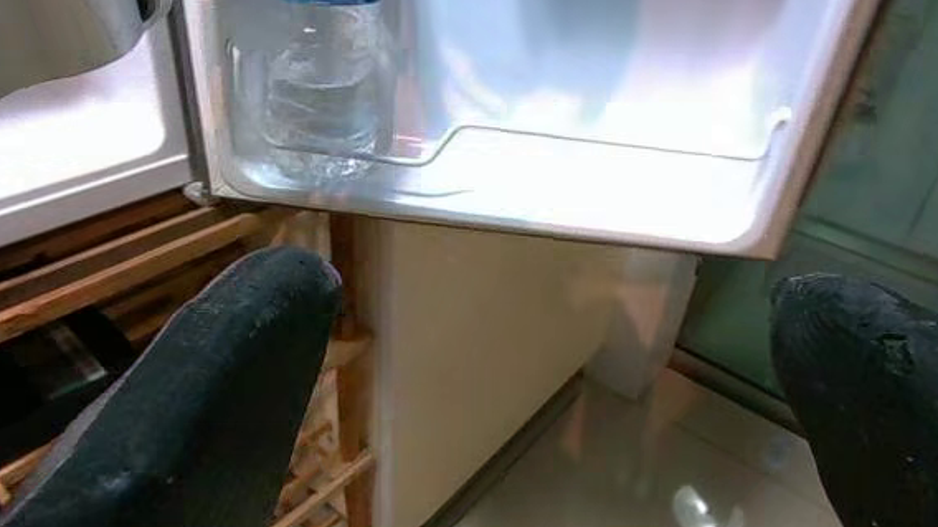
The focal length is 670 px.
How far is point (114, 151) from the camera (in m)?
0.45
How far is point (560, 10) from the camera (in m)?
0.40
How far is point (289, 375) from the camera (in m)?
0.08
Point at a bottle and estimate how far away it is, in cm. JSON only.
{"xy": [326, 60], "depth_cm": 38.5}
